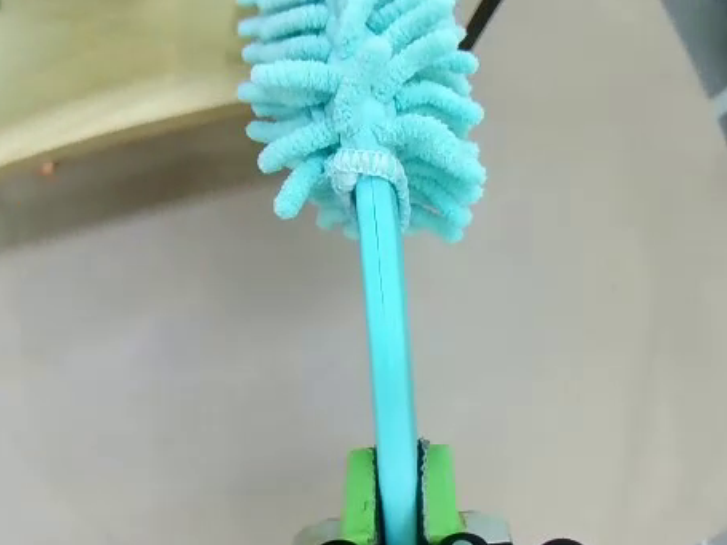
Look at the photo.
Give the depth of the surface at (131, 299) relative to the camera. Use cm. A rough figure will do. Say it as you would aloud.
Answer:
Forty-one centimetres.
Find the depth of the surface at (723, 69). Use cm. A rough figure will do. Say it as you would aloud.
Answer:
One hundred eighty-five centimetres.
So how far away from us is the surface at (267, 362) in this picture (cm)? A rough figure will do. Say it as you would aloud.
Answer:
Forty-two centimetres.
which is deeper the surface at (256, 171) or the surface at (497, 34)
Answer:
The surface at (497, 34).
I'd like the distance from the camera to the surface at (40, 243). Use cm. A rough figure will do. Say it as you would aloud.
Answer:
Forty centimetres.
I'd like the distance from the camera to the surface at (405, 486). Use cm. A rough figure will do. Say it as you would aloud.
Answer:
Twelve centimetres.
Please give distance of the surface at (267, 362) from the surface at (723, 69). Use cm. A rough figure will do. Say it as you would aloud.
Answer:
Two hundred twenty-two centimetres.
how far apart the surface at (40, 243) and the surface at (405, 486)
Use cm. A rough figure will do. Say it as you would aloud.
Answer:
Thirty-nine centimetres.
